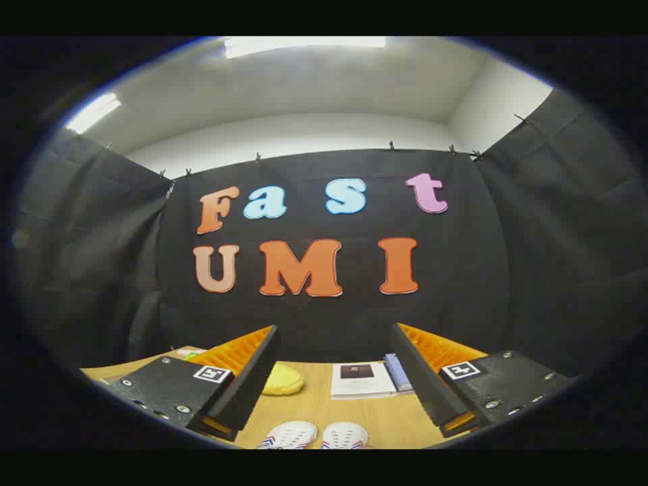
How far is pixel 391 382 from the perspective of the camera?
0.549 meters

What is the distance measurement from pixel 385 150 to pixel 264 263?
77.0 centimetres

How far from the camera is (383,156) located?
89.5cm

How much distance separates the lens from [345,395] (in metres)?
0.508

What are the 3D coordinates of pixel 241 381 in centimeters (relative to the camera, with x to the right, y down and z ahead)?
(-3.8, 6.9, 7.5)

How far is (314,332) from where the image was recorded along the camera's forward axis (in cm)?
78.9

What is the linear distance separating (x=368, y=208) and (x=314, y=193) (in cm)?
23.5

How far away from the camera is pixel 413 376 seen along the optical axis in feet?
0.300

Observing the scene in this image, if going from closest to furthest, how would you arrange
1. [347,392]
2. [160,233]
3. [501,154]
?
1. [347,392]
2. [501,154]
3. [160,233]

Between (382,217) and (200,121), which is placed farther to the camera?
(200,121)

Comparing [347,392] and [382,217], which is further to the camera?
[382,217]

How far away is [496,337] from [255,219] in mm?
1216

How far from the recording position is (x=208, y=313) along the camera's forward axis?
0.859 metres

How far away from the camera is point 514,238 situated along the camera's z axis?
682mm

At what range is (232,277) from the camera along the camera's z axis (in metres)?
0.874

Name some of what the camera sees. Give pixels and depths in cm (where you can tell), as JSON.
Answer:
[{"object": "white booklet", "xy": [362, 379], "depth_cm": 58.8}, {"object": "wooden desk", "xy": [309, 412], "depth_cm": 43.1}, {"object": "blue book", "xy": [397, 372]}, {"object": "yellow cloth", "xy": [283, 380], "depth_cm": 52.7}]

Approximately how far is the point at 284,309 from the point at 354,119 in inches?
50.32

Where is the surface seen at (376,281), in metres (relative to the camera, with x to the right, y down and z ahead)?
(0.195, 0.163, 0.797)
